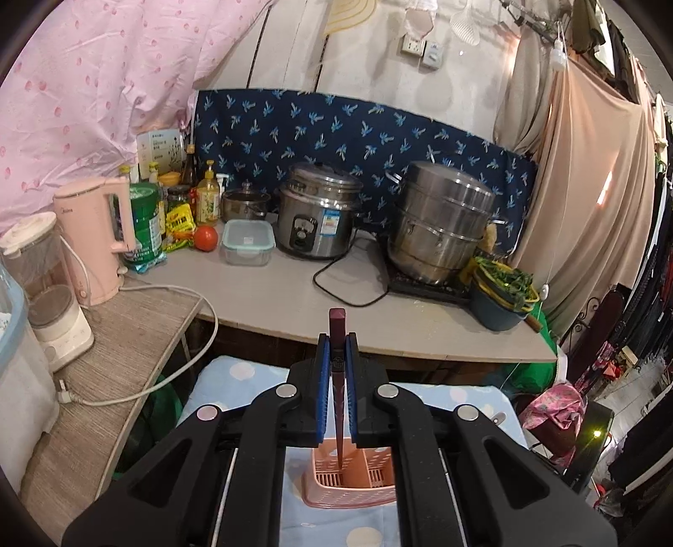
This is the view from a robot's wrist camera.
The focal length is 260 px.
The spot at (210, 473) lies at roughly 42 millimetres from the camera.
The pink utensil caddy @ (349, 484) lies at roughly 267 millimetres from the camera.
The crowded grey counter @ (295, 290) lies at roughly 642 millimetres from the camera.
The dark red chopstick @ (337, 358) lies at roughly 119 millimetres from the camera.
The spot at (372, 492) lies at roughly 194 millimetres from the camera.
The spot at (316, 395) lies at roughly 78 millimetres from the camera.
